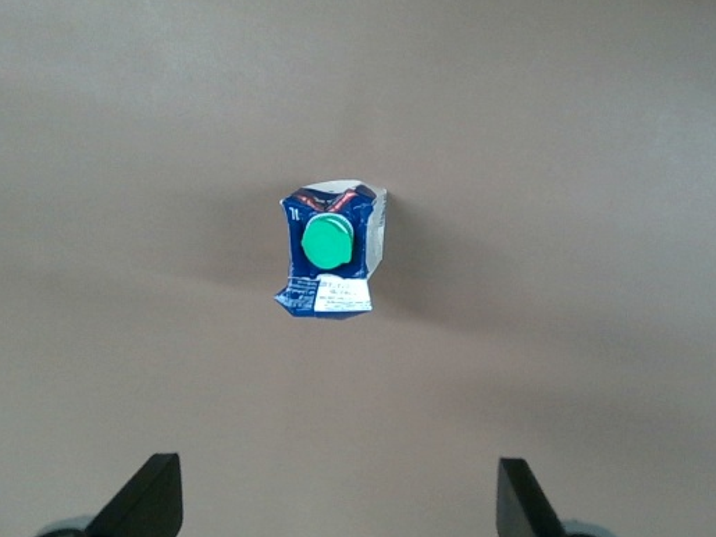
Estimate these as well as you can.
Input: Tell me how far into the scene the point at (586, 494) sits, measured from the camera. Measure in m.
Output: 0.561
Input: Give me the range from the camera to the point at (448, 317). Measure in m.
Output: 0.536
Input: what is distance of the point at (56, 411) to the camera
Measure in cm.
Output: 59.7
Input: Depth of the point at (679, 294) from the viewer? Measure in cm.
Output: 50.9
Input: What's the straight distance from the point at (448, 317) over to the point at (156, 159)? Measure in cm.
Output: 32.6
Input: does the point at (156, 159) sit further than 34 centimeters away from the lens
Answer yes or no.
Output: Yes
